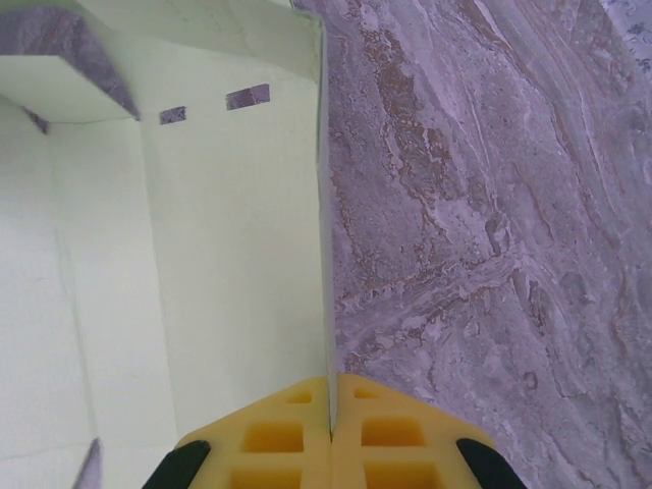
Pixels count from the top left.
What's the camera depth reading for pixel (501, 472)?
a. 5.5 cm b. 11.9 cm c. 57.0 cm d. 26.1 cm
=> a. 5.5 cm
Pixel (456, 212) — depth?
a. 14.8 cm b. 26.6 cm
=> b. 26.6 cm
How far back from the lens is pixel (344, 363)?
a. 37.4 cm b. 23.4 cm
=> b. 23.4 cm
